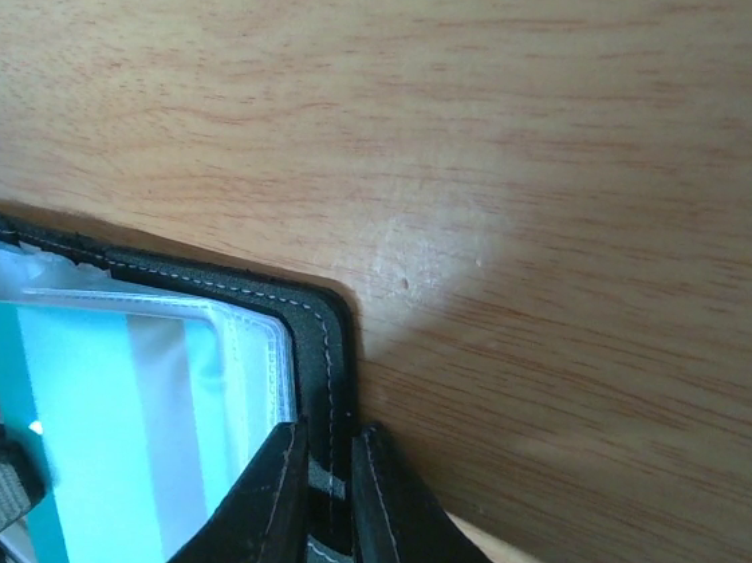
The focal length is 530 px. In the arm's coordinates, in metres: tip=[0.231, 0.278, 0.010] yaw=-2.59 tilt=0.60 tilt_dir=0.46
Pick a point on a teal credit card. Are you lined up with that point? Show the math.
Teal credit card: pixel (118, 401)
Where the gripper would land if lowered straight down: (330, 449)
Error right in the image ~ -0.052 m
Error up in the image ~ -0.006 m, after correcting for the viewing angle (in raw pixels, the point is above the landing spot)
Image right, in the arm's axes = (cos(yaw), sin(yaw)) = (cos(-2.59), sin(-2.59)) = (-0.852, -0.524)
Image up, in the arm's axes = (-sin(yaw), cos(yaw)) = (0.524, -0.852)
Move = error right * image right + error up * image up = -0.052 * (-0.852, -0.524) + (-0.006) * (0.524, -0.852) = (0.041, 0.032) m
New position = tip + move = (0.231, 0.278) + (0.041, 0.032) = (0.272, 0.310) m
Distance to move = sqrt(0.041**2 + 0.032**2) = 0.052 m
Lined up (within 0.02 m)? 0.052 >= 0.02, so no
